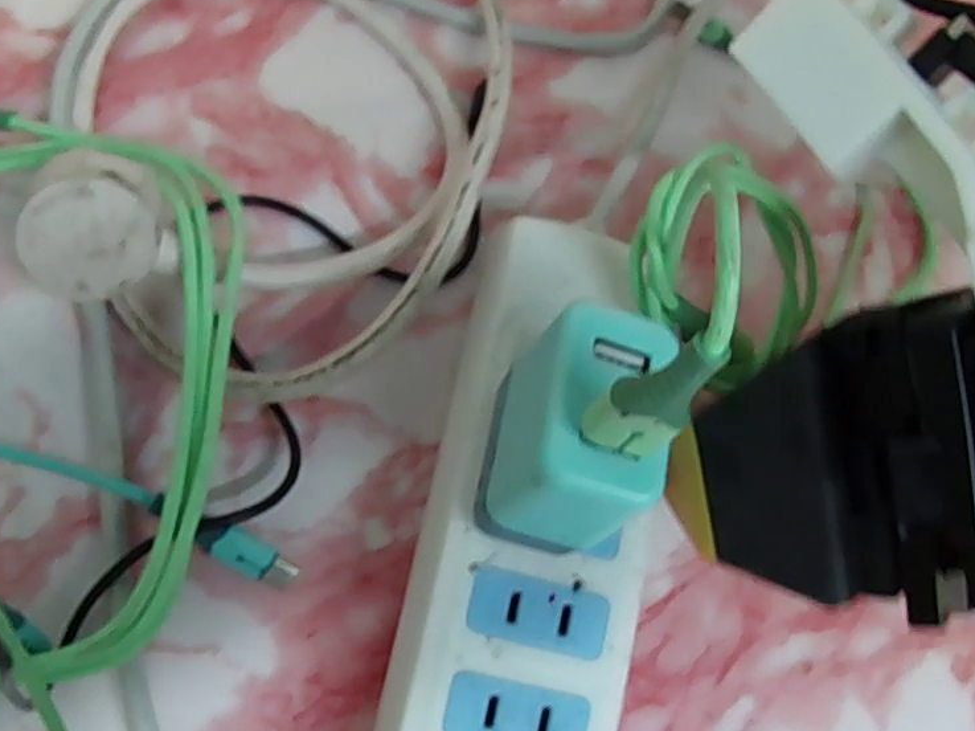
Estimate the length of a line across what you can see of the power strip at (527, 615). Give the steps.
Real span ≈ 5.3 cm
Endpoints: (408, 588), (633, 639)
Apparent span = √((633 - 408)² + (639 - 588)²) = 231 px
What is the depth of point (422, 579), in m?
0.20
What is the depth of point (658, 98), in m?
0.29
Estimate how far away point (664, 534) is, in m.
0.25
